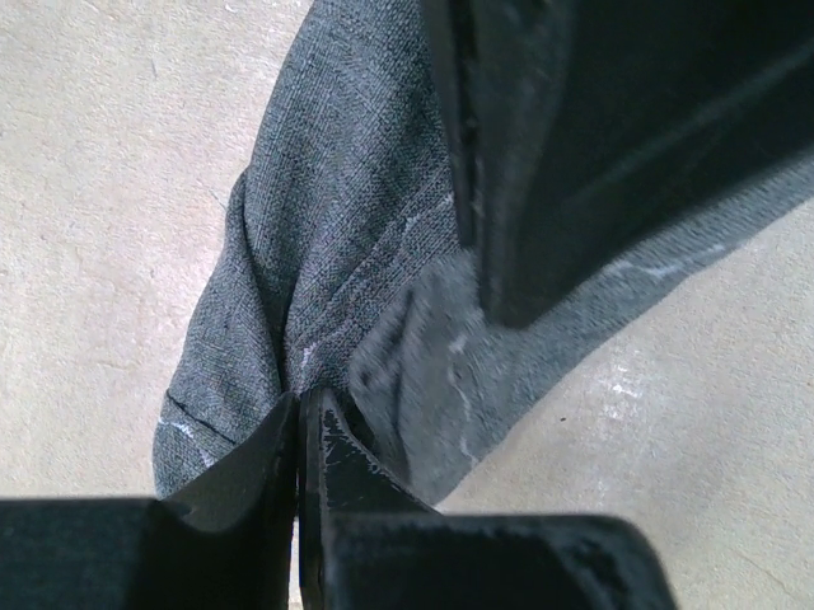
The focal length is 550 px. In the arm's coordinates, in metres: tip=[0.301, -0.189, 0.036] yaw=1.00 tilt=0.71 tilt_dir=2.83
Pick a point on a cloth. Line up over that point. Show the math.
Cloth: pixel (338, 308)
Going straight down, the gripper lands at: (329, 378)
Gap right in the picture ≈ 0.008 m
Gap up in the picture ≈ 0.025 m
Picture right, in the arm's axes = (cos(yaw), sin(yaw)) = (cos(1.00), sin(1.00)) = (0.540, 0.841)
Picture up, in the arm's axes = (-sin(yaw), cos(yaw)) = (-0.841, 0.540)
Move = gap right * picture right + gap up * picture up = 0.008 * (0.540, 0.841) + 0.025 * (-0.841, 0.540) = (-0.017, 0.020) m
Target = tip + move = (0.301, -0.189) + (-0.017, 0.020) = (0.284, -0.169) m
Length of the move = sqrt((-0.017)^2 + 0.020^2) = 0.026 m
Lined up to begin with (within 0.02 m)? 0.026 >= 0.02, so no
